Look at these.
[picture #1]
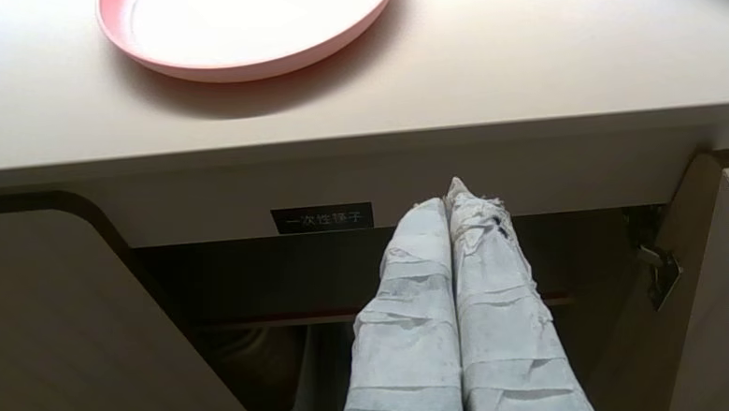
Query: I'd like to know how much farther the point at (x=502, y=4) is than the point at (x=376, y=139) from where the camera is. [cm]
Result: 5.4 cm
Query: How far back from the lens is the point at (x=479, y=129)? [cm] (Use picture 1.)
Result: 33.1 cm
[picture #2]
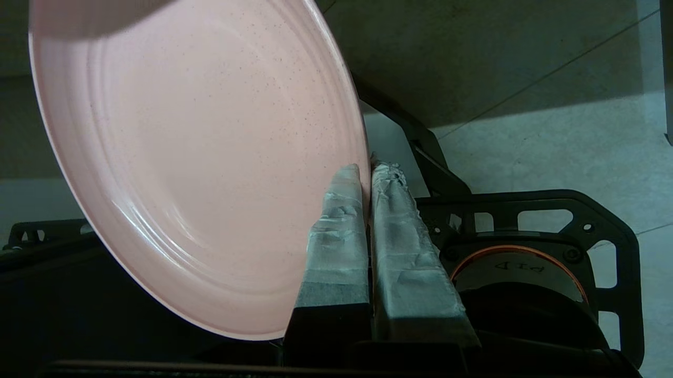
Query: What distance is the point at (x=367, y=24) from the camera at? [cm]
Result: 65.6 cm
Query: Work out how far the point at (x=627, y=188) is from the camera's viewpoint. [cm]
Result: 60.9 cm
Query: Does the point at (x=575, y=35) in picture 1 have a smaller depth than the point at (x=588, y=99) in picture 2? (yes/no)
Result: yes
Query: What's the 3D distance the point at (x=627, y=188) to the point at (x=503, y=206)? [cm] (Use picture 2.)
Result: 53.3 cm
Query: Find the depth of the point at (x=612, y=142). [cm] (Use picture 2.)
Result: 58.7 cm
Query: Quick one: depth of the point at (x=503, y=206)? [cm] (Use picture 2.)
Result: 25.9 cm
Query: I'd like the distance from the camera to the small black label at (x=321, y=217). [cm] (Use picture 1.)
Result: 40.0 cm
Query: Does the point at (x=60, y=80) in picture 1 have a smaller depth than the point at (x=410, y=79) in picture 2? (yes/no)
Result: yes
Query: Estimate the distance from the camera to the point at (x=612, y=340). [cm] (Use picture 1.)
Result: 56.7 cm
